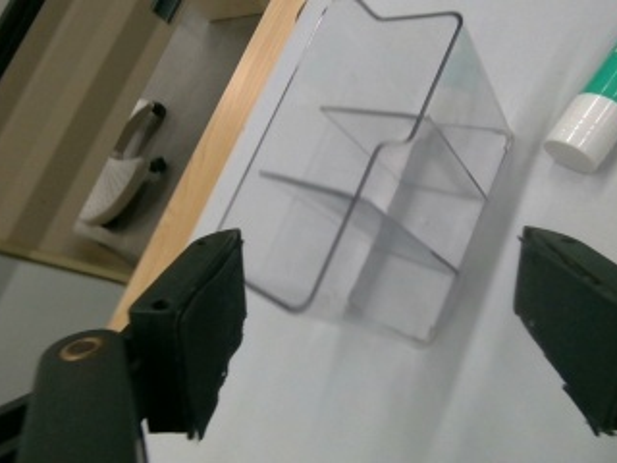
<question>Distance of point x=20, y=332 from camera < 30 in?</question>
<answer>No.</answer>
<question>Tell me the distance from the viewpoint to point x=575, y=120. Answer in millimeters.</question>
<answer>175</answer>
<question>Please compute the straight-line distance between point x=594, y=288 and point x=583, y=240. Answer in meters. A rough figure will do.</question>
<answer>0.13</answer>
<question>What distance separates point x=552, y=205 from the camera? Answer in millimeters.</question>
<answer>192</answer>
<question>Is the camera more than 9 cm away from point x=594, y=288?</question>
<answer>No.</answer>
